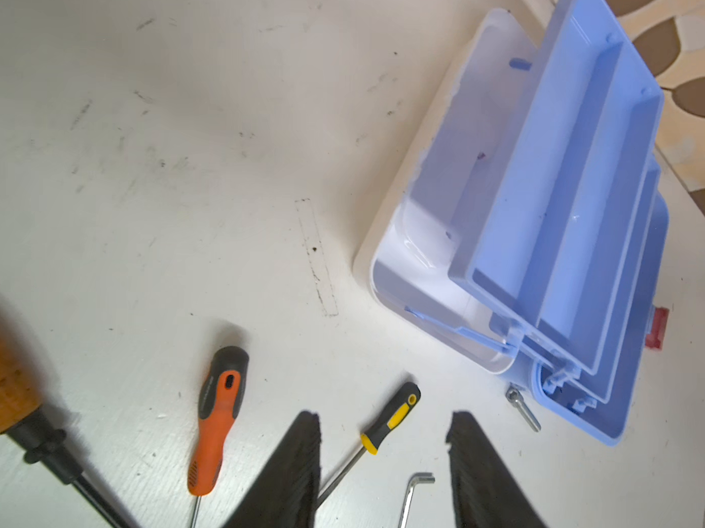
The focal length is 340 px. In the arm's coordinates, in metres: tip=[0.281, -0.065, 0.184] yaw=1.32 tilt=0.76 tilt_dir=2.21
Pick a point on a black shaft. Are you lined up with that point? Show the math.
Black shaft: at (106, 507)
Where the gripper would land if lowered straight down: (256, 337)
Error right in the picture ≈ -0.079 m
Error up in the picture ≈ -0.082 m
Picture right, in the arm's axes = (cos(yaw), sin(yaw)) = (cos(1.32), sin(1.32)) = (0.248, 0.969)
Picture up, in the arm's axes = (-sin(yaw), cos(yaw)) = (-0.969, 0.248)
Move = error right × picture right + error up × picture up = -0.079 × (0.248, 0.969) + (-0.082) × (-0.969, 0.248) = (0.060, -0.097) m
New position = tip + move = (0.281, -0.065) + (0.060, -0.097) = (0.341, -0.162) m
Length of the move = √(0.060² + (-0.097)²) = 0.114 m
Lined up (within 0.02 m)? 0.114 ≥ 0.02, so no
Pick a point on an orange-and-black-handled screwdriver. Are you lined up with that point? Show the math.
Orange-and-black-handled screwdriver: at (216, 419)
Where the gripper would land if lowered straight down: (256, 337)
Error right in the picture ≈ -0.026 m
Error up in the picture ≈ -0.042 m
Picture right, in the arm's axes = (cos(yaw), sin(yaw)) = (cos(1.32), sin(1.32)) = (0.248, 0.969)
Picture up, in the arm's axes = (-sin(yaw), cos(yaw)) = (-0.969, 0.248)
Move = error right × picture right + error up × picture up = -0.026 × (0.248, 0.969) + (-0.042) × (-0.969, 0.248) = (0.034, -0.036) m
New position = tip + move = (0.281, -0.065) + (0.034, -0.036) = (0.315, -0.101) m
Length of the move = √(0.034² + (-0.036)²) = 0.050 m
Lined up (within 0.02 m)? 0.050 ≥ 0.02, so no
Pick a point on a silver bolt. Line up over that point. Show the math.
Silver bolt: at (523, 409)
Where the gripper would land if lowered straight down: (256, 337)
Error right in the picture ≈ 0.274 m
Error up in the picture ≈ -0.096 m
Picture right, in the arm's axes = (cos(yaw), sin(yaw)) = (cos(1.32), sin(1.32)) = (0.248, 0.969)
Picture up, in the arm's axes = (-sin(yaw), cos(yaw)) = (-0.969, 0.248)
Move = error right × picture right + error up × picture up = 0.274 × (0.248, 0.969) + (-0.096) × (-0.969, 0.248) = (0.161, 0.242) m
New position = tip + move = (0.281, -0.065) + (0.161, 0.242) = (0.442, 0.177) m
Length of the move = √(0.161² + 0.242²) = 0.291 m
Lined up before the move (within 0.02 m)? 0.291 ≥ 0.02, so no
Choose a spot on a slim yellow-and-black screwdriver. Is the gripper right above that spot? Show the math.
Slim yellow-and-black screwdriver: at (398, 407)
Where the gripper would land if lowered straight down: (256, 337)
Error right in the picture ≈ 0.111 m
Error up in the picture ≈ -0.061 m
Picture right, in the arm's axes = (cos(yaw), sin(yaw)) = (cos(1.32), sin(1.32)) = (0.248, 0.969)
Picture up, in the arm's axes = (-sin(yaw), cos(yaw)) = (-0.969, 0.248)
Move = error right × picture right + error up × picture up = 0.111 × (0.248, 0.969) + (-0.061) × (-0.969, 0.248) = (0.087, 0.092) m
New position = tip + move = (0.281, -0.065) + (0.087, 0.092) = (0.368, 0.027) m
Length of the move = √(0.087² + 0.092²) = 0.127 m
Lined up (within 0.02 m)? 0.127 ≥ 0.02, so no
